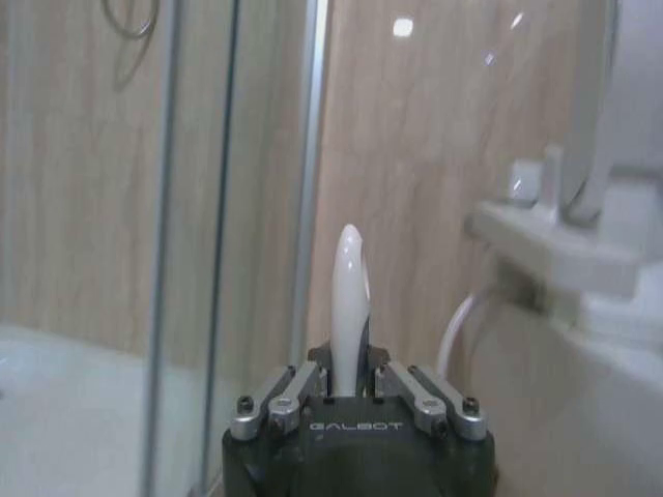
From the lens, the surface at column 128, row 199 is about 85.3 cm away.
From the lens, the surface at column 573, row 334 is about 36.1 cm away.
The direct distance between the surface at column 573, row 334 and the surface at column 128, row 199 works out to 94.6 cm.
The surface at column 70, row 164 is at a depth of 87.2 cm.
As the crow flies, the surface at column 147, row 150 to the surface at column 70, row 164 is 22.2 cm.
